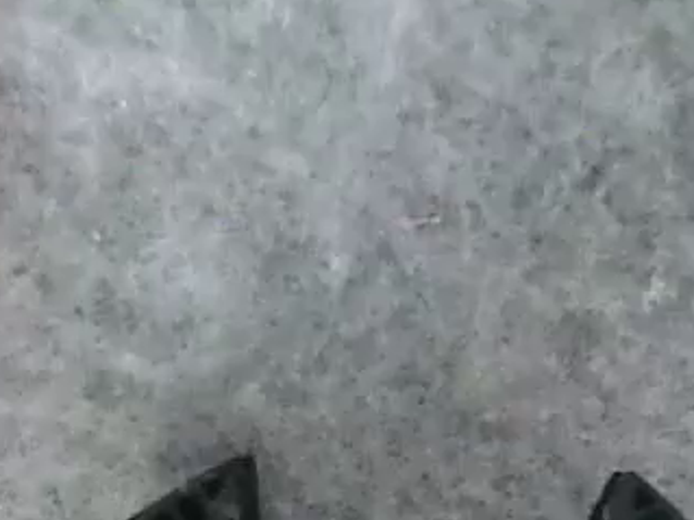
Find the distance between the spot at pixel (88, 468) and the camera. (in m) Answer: The depth is 0.120 metres.
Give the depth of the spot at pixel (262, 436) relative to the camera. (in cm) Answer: Around 12.2 centimetres.
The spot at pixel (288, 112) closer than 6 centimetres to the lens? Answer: Nope
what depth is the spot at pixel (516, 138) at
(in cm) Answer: About 12.2 centimetres.
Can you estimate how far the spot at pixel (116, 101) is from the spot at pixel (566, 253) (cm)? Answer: Close to 5.8 centimetres.
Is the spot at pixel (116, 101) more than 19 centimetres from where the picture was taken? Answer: Nope
